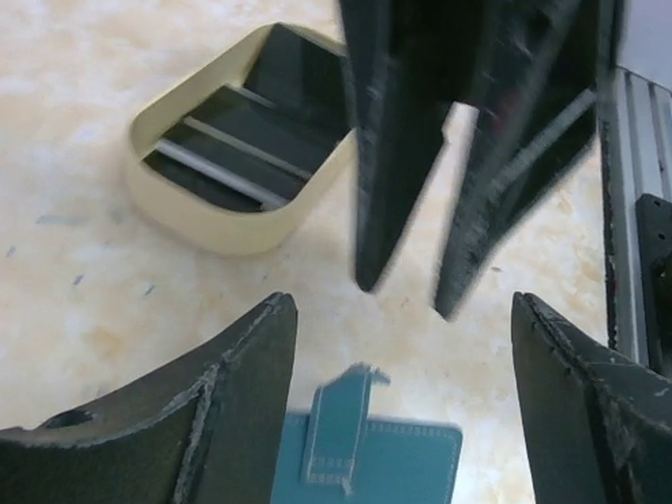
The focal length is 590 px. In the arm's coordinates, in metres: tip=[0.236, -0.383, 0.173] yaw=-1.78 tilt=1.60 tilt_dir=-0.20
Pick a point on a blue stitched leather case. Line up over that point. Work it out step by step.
Blue stitched leather case: pixel (364, 469)
Spot straight below the gripper: (316, 461)
Error right in the picture ≈ 0.019 m
Error up in the picture ≈ 0.000 m
Picture right, in the arm's axes = (cos(yaw), sin(yaw)) = (cos(-1.78), sin(-1.78)) = (-0.208, -0.978)
Picture up, in the arm's axes = (-sin(yaw), cos(yaw)) = (0.978, -0.208)
Move = error right · picture right + error up · picture up = 0.019 · (-0.208, -0.978) + 0.000 · (0.978, -0.208) = (-0.004, -0.019) m
Goal = tip + move = (0.236, -0.383) + (-0.004, -0.019) = (0.232, -0.402) m
Distance to move = √((-0.004)² + (-0.019)²) = 0.019 m
Lined up before moving (within 0.02 m)? 0.019 < 0.02, so yes
